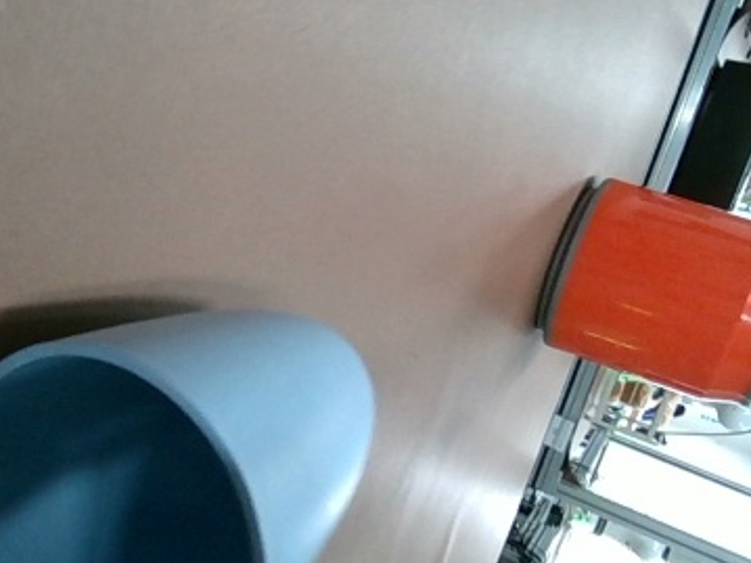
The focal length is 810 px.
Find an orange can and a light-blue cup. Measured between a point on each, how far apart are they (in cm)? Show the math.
Orange can: at (674, 291), depth: about 72.6 cm
Light-blue cup: at (157, 474), depth: about 21.7 cm
Offset in the image plane: about 39.3 cm
Depth offset = 72.6 - 21.7 = 50.9 cm
Total distance = sqrt(offset in the image plane^2 + depth offset^2) = sqrt(39.3^2 + 50.9^2) = 64.3 cm
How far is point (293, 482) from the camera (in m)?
0.163
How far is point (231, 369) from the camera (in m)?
0.162
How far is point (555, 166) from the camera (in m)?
0.640
